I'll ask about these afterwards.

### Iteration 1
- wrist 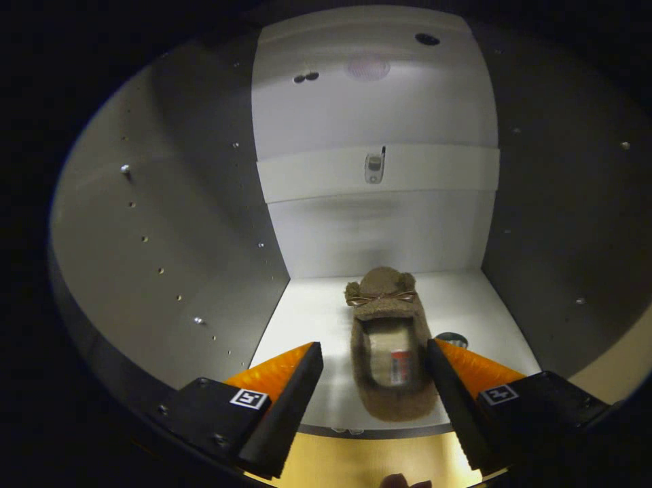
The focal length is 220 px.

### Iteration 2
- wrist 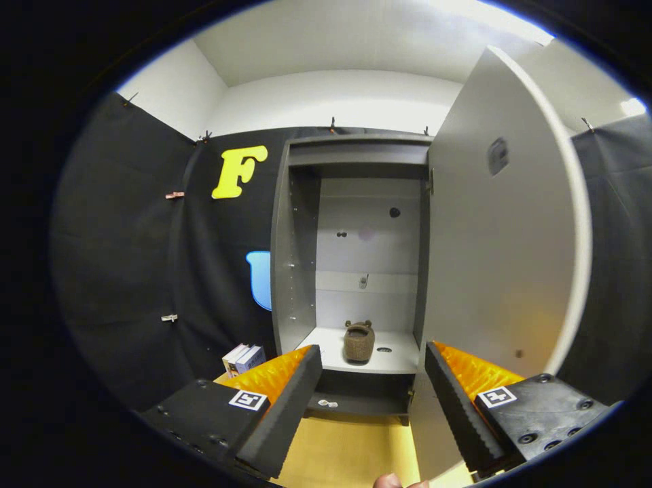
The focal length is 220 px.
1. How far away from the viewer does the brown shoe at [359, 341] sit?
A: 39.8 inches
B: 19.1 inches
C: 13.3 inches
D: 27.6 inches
B
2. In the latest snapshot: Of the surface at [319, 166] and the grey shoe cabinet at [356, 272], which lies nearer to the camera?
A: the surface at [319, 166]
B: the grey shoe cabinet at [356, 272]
A
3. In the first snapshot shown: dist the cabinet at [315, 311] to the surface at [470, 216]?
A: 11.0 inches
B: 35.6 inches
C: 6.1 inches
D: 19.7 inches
A
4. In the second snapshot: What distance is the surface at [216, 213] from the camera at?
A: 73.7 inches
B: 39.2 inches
B
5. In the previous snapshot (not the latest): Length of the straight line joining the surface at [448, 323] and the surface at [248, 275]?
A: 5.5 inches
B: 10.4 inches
B
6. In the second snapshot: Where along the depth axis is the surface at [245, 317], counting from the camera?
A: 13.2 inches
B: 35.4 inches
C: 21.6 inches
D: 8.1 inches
B
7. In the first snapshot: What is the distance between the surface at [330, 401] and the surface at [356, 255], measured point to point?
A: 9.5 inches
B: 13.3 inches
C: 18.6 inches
A
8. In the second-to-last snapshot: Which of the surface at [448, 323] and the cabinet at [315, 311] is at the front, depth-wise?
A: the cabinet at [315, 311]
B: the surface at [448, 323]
B
